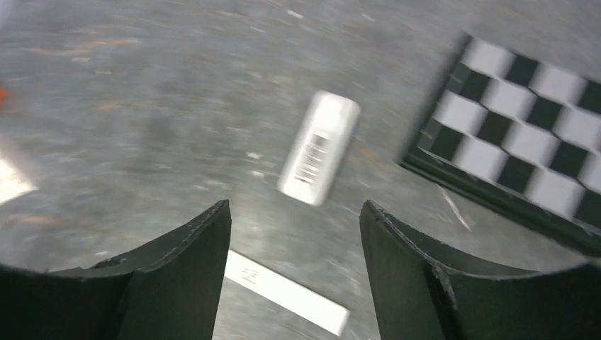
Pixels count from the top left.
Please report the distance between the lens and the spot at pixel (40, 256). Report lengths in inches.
15.4
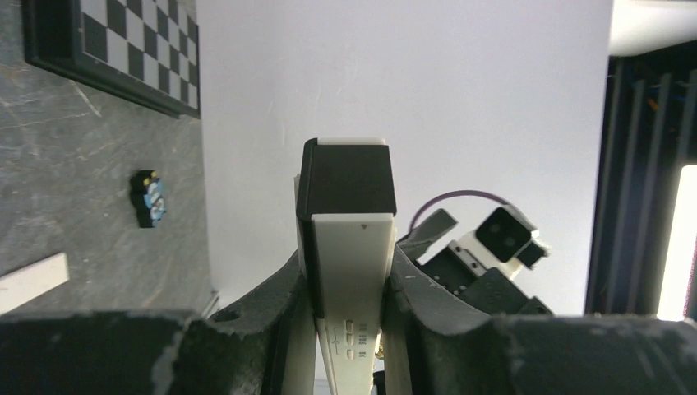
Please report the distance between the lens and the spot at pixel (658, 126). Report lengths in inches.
75.6
